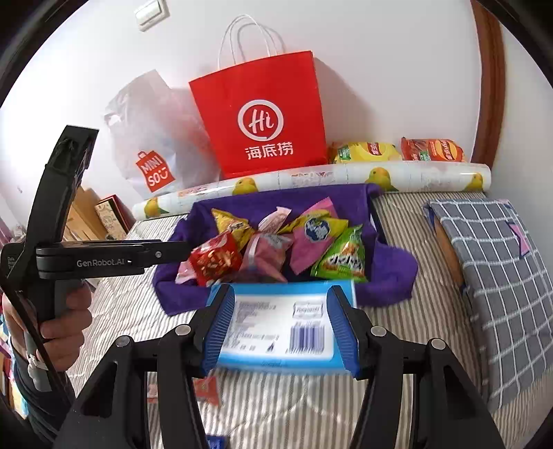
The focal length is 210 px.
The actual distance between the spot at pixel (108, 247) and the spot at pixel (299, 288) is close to 172 mm.
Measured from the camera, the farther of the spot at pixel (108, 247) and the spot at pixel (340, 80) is the spot at pixel (340, 80).
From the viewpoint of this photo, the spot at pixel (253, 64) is 269 mm away.
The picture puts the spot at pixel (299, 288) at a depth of 207 mm.
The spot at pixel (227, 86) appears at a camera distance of 299 mm.
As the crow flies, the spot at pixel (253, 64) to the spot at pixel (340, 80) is 204 mm.
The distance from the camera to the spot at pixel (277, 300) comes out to 203 mm.
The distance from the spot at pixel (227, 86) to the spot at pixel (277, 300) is 352 mm.
